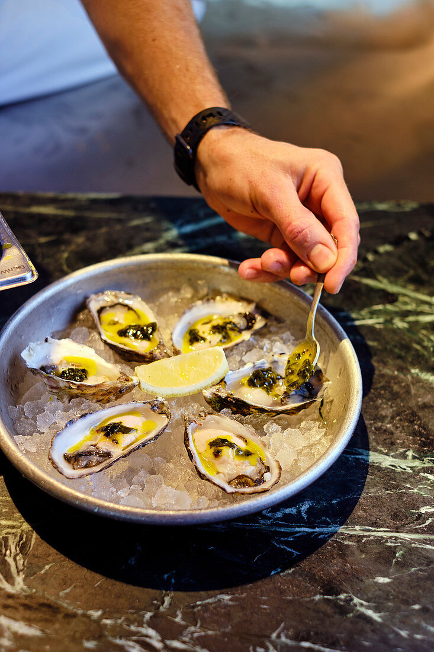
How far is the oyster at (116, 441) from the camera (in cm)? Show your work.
Opposite edges: (50, 460), (168, 408)
Actual span ≈ 9.5 cm
Span in pixels = sqrt((168 - 50)^2 + (460 - 408)^2) = 129 px
Focal length ≈ 730 px
Depth = focal length * actual span / span in pixels = 730 * 9.5 / 129 = 53.8 cm
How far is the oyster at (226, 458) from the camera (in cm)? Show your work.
Opposite edges: (185, 418), (279, 478)
Actual span ≈ 8.0 cm
Span in pixels = sqrt((279 - 185)^2 + (478 - 418)^2) = 112 px
Depth = focal length * actual span / span in pixels = 730 * 8.0 / 112 = 52.1 cm
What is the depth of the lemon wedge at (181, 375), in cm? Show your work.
Opposite edges: (140, 386), (227, 363)
Actual span ≈ 7.0 cm
Span in pixels = sqrt((227 - 140)^2 + (386 - 363)^2) = 90 px
Depth = focal length * actual span / span in pixels = 730 * 7.0 / 90 = 56.8 cm
